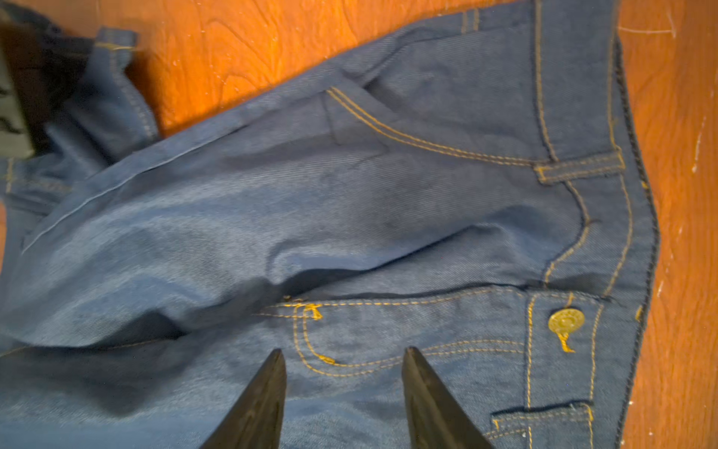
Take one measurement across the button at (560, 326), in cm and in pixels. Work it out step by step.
Actual size ≈ 1.8 cm
Edge pixels: (548, 323), (574, 331)
Size in the image = √((574 - 548)² + (331 - 323)²) = 27 px
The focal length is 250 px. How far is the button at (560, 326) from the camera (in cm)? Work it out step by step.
Distance from the camera = focal length × actual size / size in the image = 250 × 1.8 / 27 = 16.7 cm
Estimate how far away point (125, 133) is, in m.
0.196
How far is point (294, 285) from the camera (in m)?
0.183
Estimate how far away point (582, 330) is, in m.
0.163
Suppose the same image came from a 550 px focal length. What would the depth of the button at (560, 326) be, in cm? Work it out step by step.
Distance from the camera = focal length × actual size / size in the image = 550 × 1.8 / 27 = 36.7 cm
